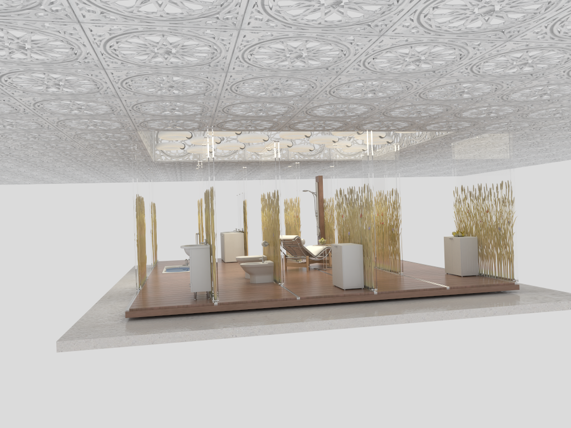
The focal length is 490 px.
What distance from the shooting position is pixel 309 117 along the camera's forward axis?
7.87 meters

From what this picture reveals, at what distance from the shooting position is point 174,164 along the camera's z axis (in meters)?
13.9

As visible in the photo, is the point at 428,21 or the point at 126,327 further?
the point at 126,327

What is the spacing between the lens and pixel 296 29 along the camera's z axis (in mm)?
4082

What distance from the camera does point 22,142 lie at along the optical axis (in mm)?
9439

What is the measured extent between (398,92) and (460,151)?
3.89 metres

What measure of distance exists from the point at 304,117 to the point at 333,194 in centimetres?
643

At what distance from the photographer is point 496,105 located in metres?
7.36

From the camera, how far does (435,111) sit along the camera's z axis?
25.2ft

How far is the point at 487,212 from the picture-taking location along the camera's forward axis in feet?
29.3

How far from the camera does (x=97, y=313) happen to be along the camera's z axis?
7652 mm

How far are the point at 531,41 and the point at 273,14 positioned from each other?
2505 mm

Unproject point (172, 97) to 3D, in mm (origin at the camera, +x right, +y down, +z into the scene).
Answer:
(-1422, -1471, 6227)

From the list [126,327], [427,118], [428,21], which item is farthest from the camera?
[427,118]

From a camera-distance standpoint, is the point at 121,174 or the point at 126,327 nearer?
the point at 126,327

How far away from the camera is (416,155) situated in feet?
45.4

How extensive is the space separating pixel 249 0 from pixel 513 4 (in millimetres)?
1982

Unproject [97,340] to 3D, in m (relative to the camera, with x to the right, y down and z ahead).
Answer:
(-2.29, 1.55, 6.03)

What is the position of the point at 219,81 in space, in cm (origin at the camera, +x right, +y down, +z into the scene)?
(-74, -150, 556)

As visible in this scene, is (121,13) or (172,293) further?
(172,293)

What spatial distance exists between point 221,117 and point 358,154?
92.3 inches

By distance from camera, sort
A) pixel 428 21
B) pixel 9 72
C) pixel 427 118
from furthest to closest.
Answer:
pixel 427 118 > pixel 9 72 > pixel 428 21

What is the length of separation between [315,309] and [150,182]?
7623mm
